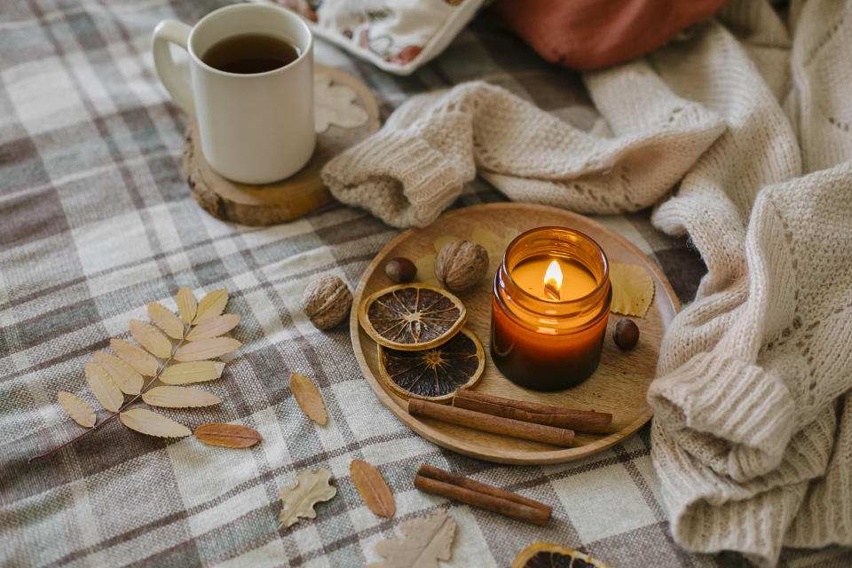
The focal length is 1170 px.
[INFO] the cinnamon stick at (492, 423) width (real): 9mm
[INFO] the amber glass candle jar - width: 65mm
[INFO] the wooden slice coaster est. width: 129mm
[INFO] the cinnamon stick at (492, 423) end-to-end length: 93mm
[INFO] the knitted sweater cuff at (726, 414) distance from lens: 609mm
